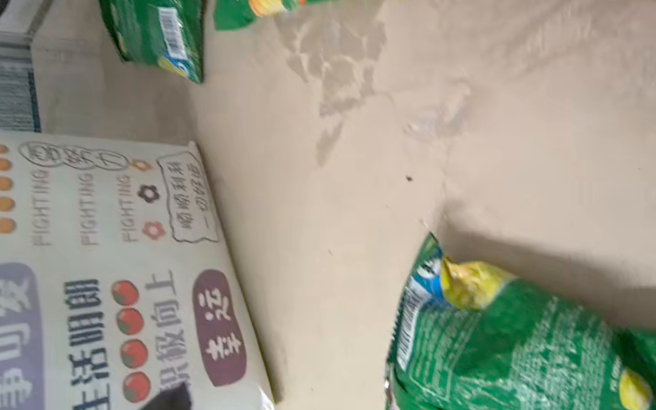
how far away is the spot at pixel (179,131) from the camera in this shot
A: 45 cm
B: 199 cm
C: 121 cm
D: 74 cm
A
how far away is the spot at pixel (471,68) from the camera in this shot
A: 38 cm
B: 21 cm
B
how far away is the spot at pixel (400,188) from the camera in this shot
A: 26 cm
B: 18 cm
A
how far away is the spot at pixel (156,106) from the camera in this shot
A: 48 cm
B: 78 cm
A
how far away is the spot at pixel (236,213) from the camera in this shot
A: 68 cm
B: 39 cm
B
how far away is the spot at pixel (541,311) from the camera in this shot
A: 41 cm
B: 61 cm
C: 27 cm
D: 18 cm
D
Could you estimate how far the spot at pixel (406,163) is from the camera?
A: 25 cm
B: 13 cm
A
